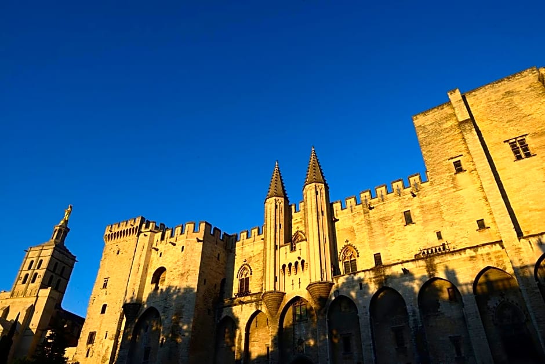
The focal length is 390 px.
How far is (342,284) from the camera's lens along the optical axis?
79.6ft

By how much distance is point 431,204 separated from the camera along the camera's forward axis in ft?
84.7

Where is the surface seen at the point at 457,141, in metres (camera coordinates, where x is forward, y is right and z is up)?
(26.61, 12.56, 2.73)

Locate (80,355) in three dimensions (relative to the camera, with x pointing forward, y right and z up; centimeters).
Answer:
(3145, -1540, -1387)

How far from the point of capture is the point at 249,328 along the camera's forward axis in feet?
90.2

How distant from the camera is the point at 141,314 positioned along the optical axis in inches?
1203

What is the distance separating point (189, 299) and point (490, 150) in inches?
898

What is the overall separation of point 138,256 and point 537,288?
94.0ft

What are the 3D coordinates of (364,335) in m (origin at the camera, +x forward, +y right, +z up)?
(21.89, 5.16, -8.58)

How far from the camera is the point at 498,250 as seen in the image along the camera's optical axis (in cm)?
1995

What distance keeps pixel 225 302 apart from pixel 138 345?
737 centimetres

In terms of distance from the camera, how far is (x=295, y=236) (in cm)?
3134

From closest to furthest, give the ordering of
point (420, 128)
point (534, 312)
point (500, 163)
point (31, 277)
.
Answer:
1. point (534, 312)
2. point (500, 163)
3. point (420, 128)
4. point (31, 277)

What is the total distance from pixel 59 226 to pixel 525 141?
55600 millimetres

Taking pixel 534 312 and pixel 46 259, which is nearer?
pixel 534 312

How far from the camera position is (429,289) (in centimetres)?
2156

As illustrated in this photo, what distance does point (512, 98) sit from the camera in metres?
25.8

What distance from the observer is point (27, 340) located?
40.8 m

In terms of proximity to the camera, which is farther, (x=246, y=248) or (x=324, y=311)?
(x=246, y=248)

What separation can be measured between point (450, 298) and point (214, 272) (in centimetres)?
1801

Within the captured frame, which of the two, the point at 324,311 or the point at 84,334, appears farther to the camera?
the point at 84,334

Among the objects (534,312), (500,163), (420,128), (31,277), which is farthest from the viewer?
(31,277)

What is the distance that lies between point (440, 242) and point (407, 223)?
261 cm
